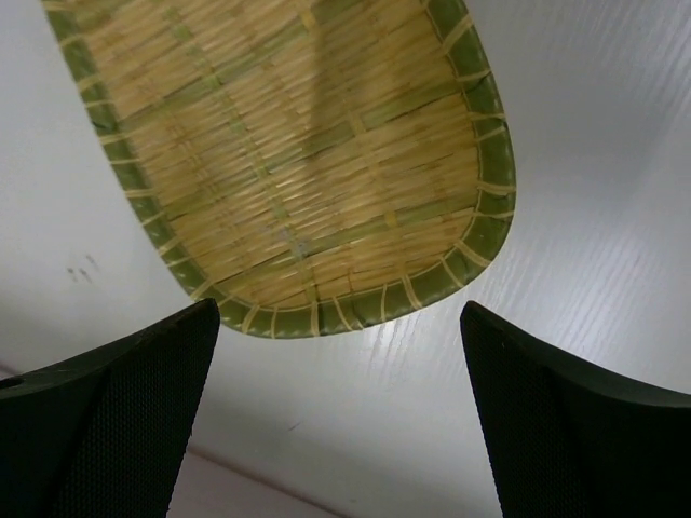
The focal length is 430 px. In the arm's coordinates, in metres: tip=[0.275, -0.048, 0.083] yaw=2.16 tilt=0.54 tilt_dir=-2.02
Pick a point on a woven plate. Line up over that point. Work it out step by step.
Woven plate: pixel (308, 151)
Going straight down, the gripper lands at: (376, 253)
Gap right in the image: about -0.036 m
Gap up in the image: about 0.042 m
Image right, in the arm's axes = (cos(yaw), sin(yaw)) = (cos(2.16), sin(2.16)) = (-0.556, 0.831)
Image up, in the arm's axes = (-sin(yaw), cos(yaw)) = (-0.831, -0.556)
Move = gap right * image right + gap up * image up = -0.036 * (-0.556, 0.831) + 0.042 * (-0.831, -0.556) = (-0.015, -0.053) m
Target = tip + move = (0.275, -0.048) + (-0.015, -0.053) = (0.260, -0.101) m
Distance to move = sqrt((-0.015)^2 + (-0.053)^2) = 0.055 m
Lined up before moving (within 0.02 m)? 0.055 >= 0.02, so no
